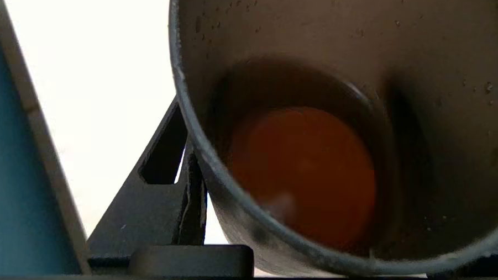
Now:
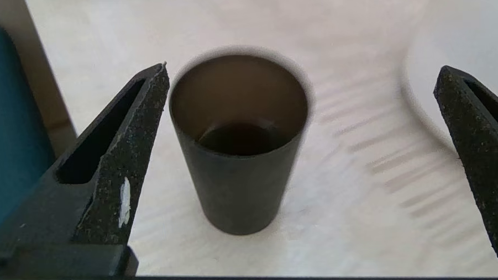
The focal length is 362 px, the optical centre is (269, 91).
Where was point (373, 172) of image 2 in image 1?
hidden
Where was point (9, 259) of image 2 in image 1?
on the gripper
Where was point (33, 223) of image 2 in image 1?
on the gripper
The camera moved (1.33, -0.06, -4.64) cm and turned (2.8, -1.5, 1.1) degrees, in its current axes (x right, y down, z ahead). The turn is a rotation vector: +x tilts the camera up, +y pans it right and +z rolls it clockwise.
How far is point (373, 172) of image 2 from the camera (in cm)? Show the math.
In image 1: hidden, so can't triangulate
Depth ≈ 30.4 cm
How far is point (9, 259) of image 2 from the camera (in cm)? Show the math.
In image 1: it moves with the camera, so can't triangulate
Depth ≈ 6.1 cm
